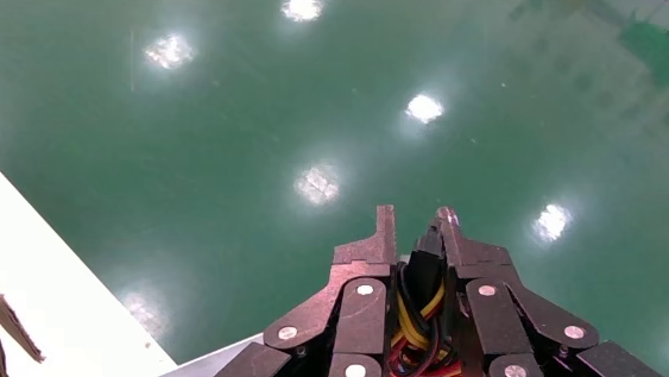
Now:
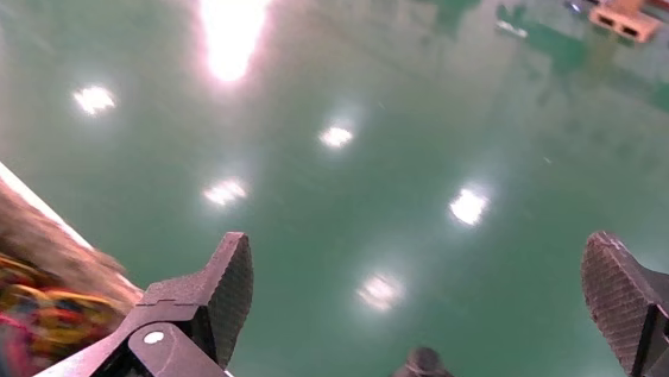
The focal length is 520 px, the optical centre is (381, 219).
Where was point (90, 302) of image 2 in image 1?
out of view
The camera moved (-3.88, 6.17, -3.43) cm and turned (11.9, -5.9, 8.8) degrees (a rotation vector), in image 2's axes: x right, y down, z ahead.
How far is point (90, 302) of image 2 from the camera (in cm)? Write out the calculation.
Same point in image 1: out of view, so can't triangulate
Estimated depth ≈ 32.4 cm
